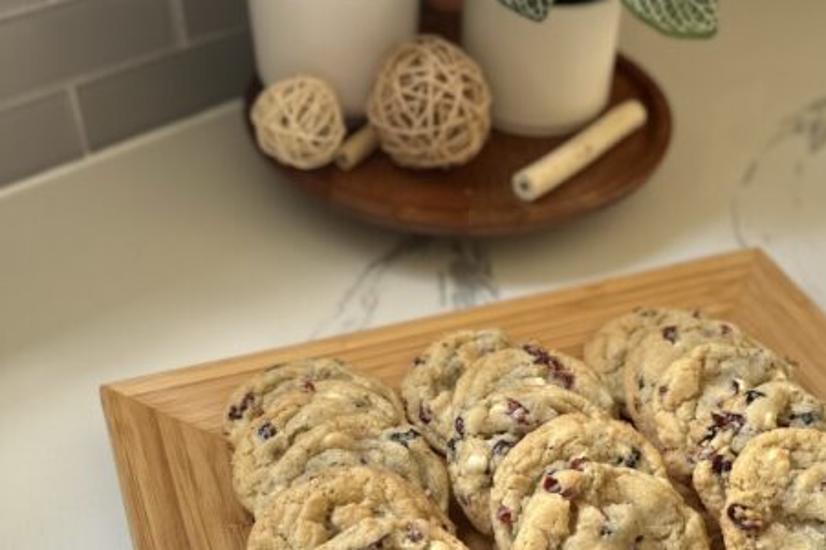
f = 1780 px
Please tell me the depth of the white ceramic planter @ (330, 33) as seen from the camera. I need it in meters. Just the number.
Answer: 0.94
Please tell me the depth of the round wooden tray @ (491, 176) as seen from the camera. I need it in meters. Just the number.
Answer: 0.97
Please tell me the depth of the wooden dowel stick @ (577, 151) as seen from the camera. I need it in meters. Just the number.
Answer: 0.97
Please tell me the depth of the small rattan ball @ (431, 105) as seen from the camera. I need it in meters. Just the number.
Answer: 0.93
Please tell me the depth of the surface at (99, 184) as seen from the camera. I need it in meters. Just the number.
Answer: 1.00
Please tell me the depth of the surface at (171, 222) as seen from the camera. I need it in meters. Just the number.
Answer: 0.98
